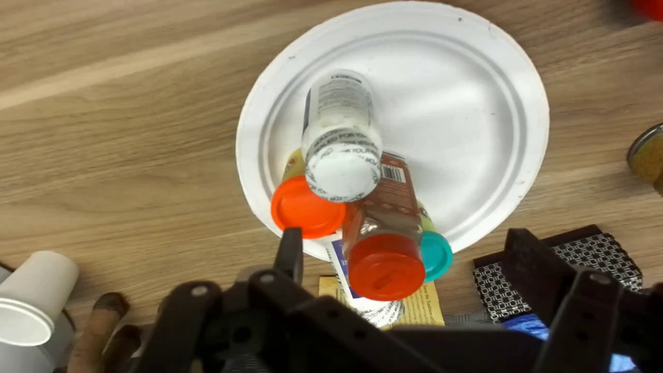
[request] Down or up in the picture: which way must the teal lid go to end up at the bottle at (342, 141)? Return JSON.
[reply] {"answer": "up"}
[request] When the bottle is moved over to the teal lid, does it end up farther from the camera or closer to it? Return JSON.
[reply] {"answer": "farther"}
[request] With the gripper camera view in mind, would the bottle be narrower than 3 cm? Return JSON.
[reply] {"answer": false}
